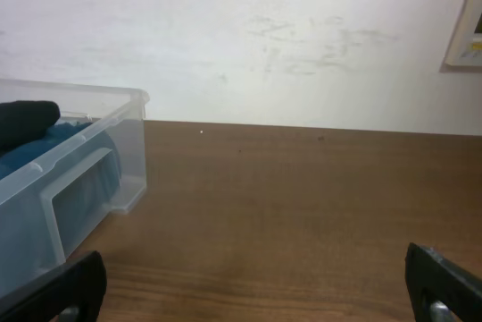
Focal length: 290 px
Query: Distance from the jaw tips to the container seen at (x=27, y=220) along the approach axis?
Result: 109mm.
Query: Give the horizontal offset in the image from the fingertips to the container seen at (x=27, y=220).
Result: 167mm to the left.
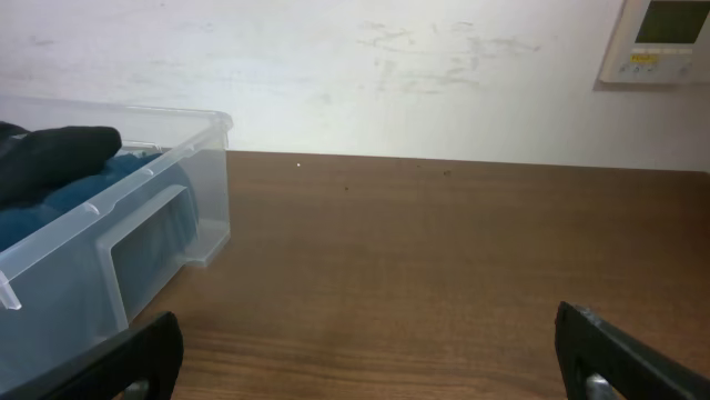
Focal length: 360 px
Query: Distance from the jaw tips to the container seen at (x=84, y=272) along the approach axis?
Result: 111mm.
Query: Give the horizontal offset in the image from the fingertips to the container seen at (x=84, y=272).
Result: 168mm to the left.
